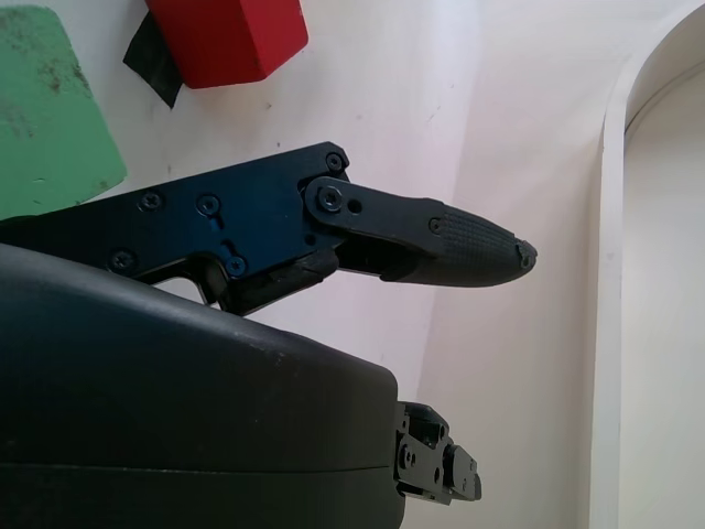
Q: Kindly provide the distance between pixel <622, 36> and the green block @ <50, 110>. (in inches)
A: 38.0 inches.
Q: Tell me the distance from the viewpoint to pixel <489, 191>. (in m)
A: 0.777 metres.
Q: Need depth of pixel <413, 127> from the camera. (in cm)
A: 53.4 centimetres.
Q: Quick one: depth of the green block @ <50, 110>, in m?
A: 0.109 metres.
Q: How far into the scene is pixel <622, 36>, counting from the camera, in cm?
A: 79.4 centimetres.
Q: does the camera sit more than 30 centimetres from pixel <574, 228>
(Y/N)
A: Y.
